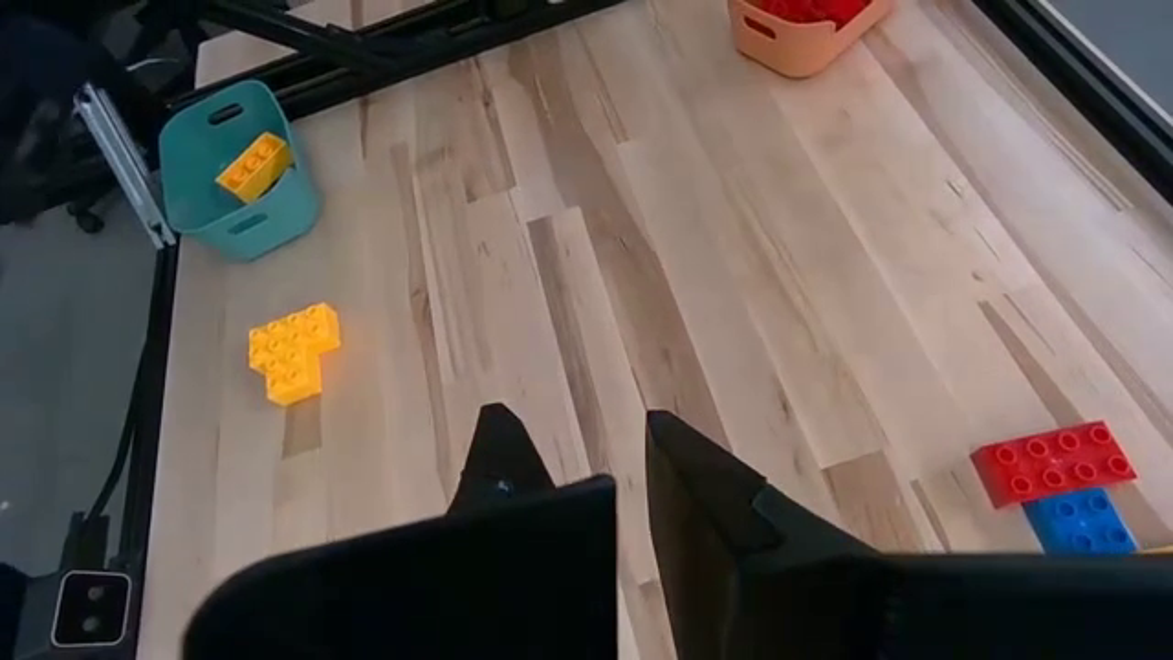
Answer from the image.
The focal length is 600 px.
Could you tell me the width of the red block @ (1049,464)? -> It's about 3.1 cm across.
Which would the camera see as farther away: the orange tray @ (796,48) or the blue block @ (1076,523)? -> Looks like the orange tray.
Work out how far the orange tray @ (796,48) is from the red block @ (1049,464). -> Looks like 34.1 cm.
What depth does the camera see the red block @ (1049,464) at? -> The camera is 31.1 cm from the red block @ (1049,464).
